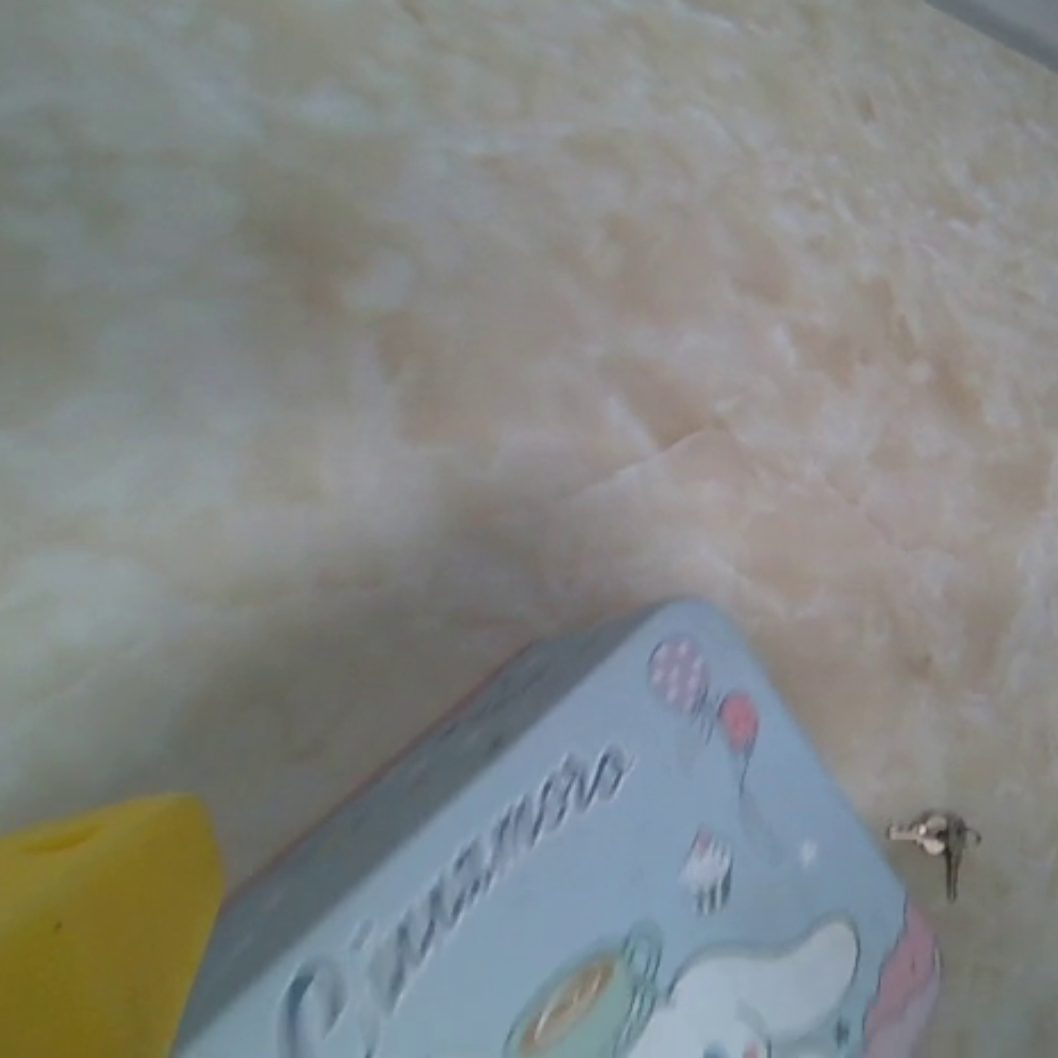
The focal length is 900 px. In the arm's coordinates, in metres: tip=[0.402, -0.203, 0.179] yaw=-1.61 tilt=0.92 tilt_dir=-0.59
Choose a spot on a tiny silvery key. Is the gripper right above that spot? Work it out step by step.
Tiny silvery key: at (938, 833)
Spot straight below the gripper: (289, 809)
Gap right in the image ≈ 0.239 m
Gap up in the image ≈ -0.011 m
Image right, in the arm's axes = (cos(yaw), sin(yaw)) = (cos(-1.61), sin(-1.61)) = (-0.039, -0.999)
Image up, in the arm's axes = (-sin(yaw), cos(yaw)) = (0.999, -0.039)
Move = gap right * image right + gap up * image up = 0.239 * (-0.039, -0.999) + (-0.011) * (0.999, -0.039) = (-0.020, -0.238) m
New position = tip + move = (0.402, -0.203) + (-0.020, -0.238) = (0.382, -0.441) m
Length of the move = sqrt((-0.020)^2 + (-0.238)^2) = 0.239 m
Lined up (within 0.02 m)? 0.239 >= 0.02, so no
